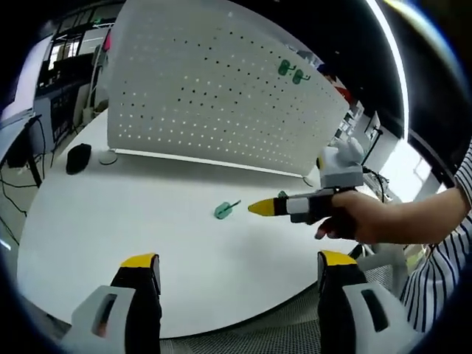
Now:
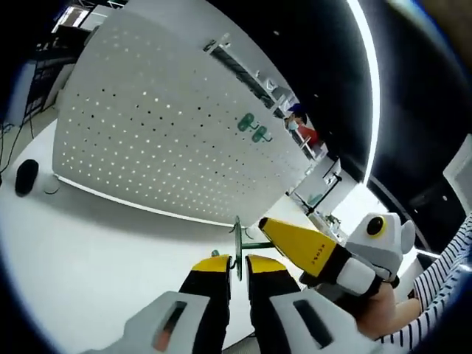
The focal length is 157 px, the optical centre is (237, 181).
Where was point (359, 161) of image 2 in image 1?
[395, 114]
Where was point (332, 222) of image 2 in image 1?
[380, 181]
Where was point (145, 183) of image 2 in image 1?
[204, 134]
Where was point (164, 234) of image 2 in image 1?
[229, 180]
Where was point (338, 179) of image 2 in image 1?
[380, 133]
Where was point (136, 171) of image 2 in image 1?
[195, 123]
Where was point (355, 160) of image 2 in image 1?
[391, 113]
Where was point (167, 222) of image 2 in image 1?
[230, 171]
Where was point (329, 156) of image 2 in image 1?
[366, 114]
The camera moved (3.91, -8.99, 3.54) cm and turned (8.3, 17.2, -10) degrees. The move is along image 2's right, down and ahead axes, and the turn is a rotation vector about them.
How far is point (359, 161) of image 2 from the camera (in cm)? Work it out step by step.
Match in image 1: (395, 114)
Lens distortion: too large to triangulate
Depth ~ 360.0 cm
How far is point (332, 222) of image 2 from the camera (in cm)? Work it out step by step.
Match in image 1: (380, 181)
Lens distortion: too large to triangulate
Depth ~ 311.3 cm
